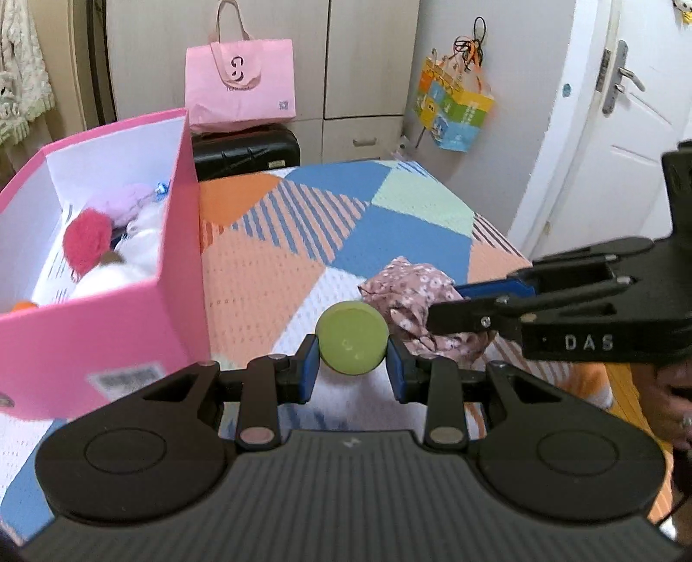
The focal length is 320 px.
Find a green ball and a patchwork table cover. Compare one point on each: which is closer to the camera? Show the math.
Green ball: pixel (351, 332), depth ~ 15.3 cm
Patchwork table cover: pixel (289, 242), depth ~ 30.7 cm
Compare the depths: 15.3 < 30.7
Answer: green ball
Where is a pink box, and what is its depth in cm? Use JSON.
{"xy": [140, 324], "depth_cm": 11.8}
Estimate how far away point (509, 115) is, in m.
0.709
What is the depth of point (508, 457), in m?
0.049
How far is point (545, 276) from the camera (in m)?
0.173
